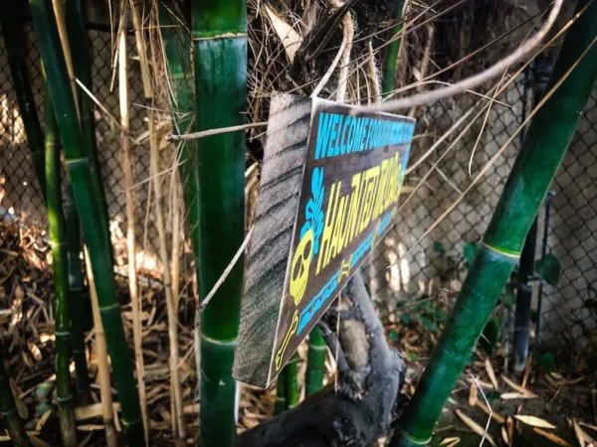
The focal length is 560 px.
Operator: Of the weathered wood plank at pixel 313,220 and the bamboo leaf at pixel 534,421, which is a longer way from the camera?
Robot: bamboo leaf
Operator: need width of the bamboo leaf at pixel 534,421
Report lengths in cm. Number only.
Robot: 1.7
